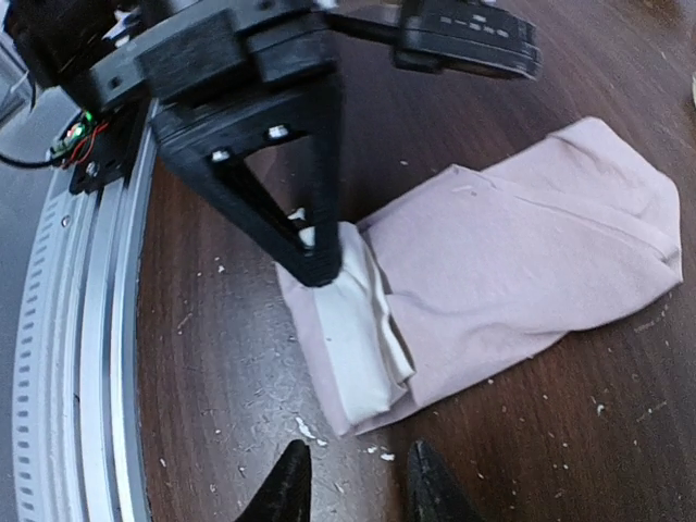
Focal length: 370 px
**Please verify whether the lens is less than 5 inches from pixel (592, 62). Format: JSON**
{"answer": false}

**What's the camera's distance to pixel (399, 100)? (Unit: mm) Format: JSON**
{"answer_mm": 209}

